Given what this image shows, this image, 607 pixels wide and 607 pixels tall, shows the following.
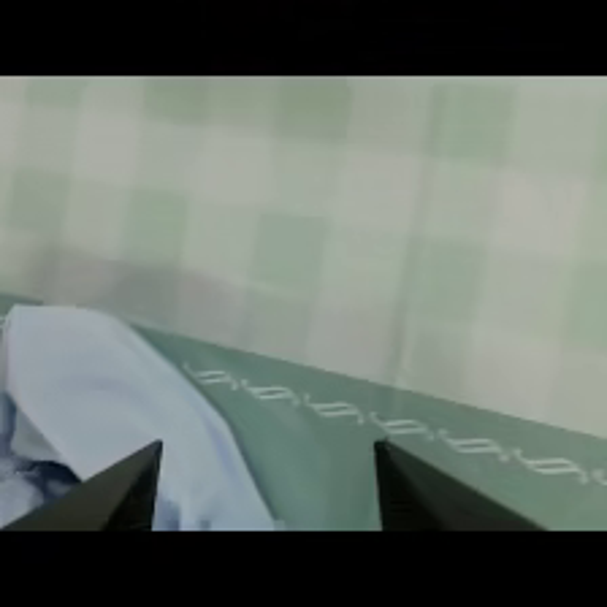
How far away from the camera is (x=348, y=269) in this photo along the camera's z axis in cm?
32.1

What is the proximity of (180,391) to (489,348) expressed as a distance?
0.162 meters

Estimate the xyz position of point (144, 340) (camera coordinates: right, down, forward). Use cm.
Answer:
(-6.7, 0.1, 35.3)

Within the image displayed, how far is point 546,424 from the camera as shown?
291 mm

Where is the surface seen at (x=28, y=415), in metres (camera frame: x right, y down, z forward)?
(-0.138, 0.046, 0.366)

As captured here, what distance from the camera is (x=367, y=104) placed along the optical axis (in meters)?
0.320

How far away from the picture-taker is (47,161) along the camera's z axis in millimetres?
372

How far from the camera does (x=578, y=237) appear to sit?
0.291m

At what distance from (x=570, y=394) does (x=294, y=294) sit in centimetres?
14.1

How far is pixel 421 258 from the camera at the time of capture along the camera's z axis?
0.310 meters

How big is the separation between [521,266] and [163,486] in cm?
21.6

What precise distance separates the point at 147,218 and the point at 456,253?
17.0 centimetres

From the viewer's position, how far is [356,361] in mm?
318

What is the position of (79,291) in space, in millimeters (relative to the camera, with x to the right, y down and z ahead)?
(-108, -27, 366)

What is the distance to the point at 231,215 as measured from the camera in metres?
0.339

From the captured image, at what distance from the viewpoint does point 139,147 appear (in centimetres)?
35.5

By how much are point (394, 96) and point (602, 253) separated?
0.126 metres

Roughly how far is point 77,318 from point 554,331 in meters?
0.252
